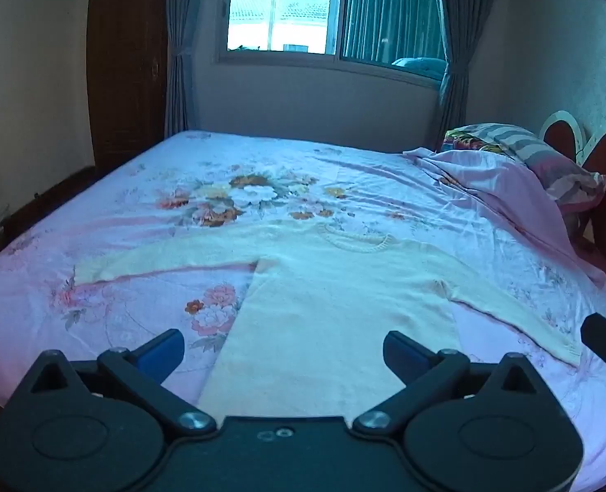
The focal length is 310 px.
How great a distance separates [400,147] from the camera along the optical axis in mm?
2089

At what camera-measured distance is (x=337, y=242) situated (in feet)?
2.24

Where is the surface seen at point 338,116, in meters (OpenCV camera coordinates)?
(0.263, -0.919, 2.029)

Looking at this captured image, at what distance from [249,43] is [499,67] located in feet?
6.21

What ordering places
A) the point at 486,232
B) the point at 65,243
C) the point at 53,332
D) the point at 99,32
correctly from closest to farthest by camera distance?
the point at 53,332
the point at 65,243
the point at 486,232
the point at 99,32

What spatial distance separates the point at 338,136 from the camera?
2.09 meters

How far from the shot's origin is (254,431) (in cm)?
5.5

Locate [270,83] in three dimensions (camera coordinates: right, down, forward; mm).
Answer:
(-217, -1162, 1953)

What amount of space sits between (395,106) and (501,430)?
226.2 cm

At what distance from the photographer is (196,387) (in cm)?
34.9

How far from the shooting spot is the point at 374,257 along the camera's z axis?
0.65 metres

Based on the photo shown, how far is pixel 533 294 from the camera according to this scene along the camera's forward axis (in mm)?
603

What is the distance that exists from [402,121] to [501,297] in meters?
1.77

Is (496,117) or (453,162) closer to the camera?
(453,162)

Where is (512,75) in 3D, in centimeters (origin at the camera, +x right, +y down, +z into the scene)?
(154.2, -125.8, 157.3)

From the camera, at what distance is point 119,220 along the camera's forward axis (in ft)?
2.23

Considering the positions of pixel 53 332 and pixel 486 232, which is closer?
pixel 53 332

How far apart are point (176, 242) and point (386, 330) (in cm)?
46.4

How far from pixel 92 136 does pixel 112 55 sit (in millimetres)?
799

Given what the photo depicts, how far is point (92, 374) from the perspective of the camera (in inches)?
2.81

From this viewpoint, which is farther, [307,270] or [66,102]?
[66,102]

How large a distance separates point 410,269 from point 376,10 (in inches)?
86.92

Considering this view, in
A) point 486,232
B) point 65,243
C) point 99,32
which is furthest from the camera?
point 99,32
